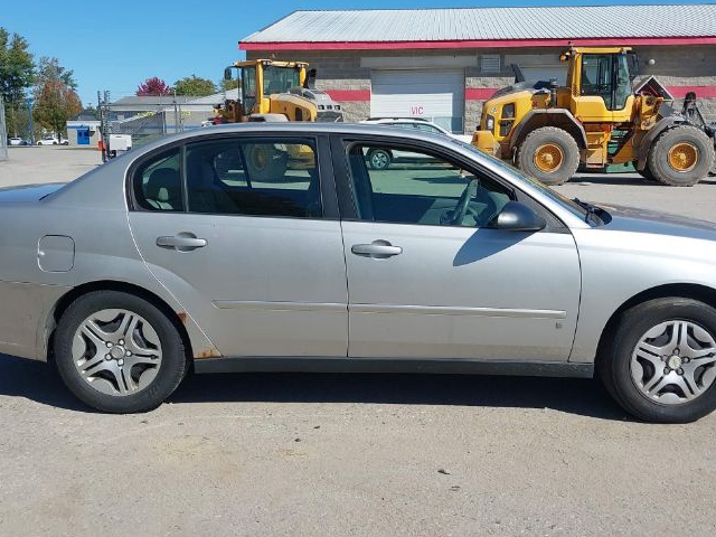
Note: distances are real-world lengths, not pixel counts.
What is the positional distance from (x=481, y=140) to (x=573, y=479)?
584 inches

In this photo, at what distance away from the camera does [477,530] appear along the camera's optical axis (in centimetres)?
304

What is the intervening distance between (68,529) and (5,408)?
4.96ft

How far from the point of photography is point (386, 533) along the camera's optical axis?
303 cm

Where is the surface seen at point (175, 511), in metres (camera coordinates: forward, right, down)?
(3.20, -0.76, 1.01)

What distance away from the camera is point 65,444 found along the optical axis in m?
3.84

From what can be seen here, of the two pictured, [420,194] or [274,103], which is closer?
[420,194]

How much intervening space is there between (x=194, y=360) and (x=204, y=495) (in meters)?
1.02

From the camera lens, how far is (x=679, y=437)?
153 inches

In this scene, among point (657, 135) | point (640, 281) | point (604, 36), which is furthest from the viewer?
point (604, 36)

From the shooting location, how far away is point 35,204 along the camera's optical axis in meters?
4.26

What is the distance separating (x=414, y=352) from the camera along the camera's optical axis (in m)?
4.06

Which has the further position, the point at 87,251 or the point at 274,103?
the point at 274,103

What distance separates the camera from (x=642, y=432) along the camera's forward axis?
395cm

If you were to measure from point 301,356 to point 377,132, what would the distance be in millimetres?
1297

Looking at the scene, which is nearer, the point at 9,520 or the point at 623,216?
the point at 9,520

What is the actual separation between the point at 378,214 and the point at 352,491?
149cm

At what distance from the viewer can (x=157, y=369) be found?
414 centimetres

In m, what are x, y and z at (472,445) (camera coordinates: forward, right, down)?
(3.80, 0.57, 0.89)

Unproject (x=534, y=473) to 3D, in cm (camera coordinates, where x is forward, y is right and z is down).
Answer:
(350, 81, 95)

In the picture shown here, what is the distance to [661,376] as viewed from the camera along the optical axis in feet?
13.0

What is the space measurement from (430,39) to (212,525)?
28335 mm

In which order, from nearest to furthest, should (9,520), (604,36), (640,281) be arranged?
(9,520) < (640,281) < (604,36)
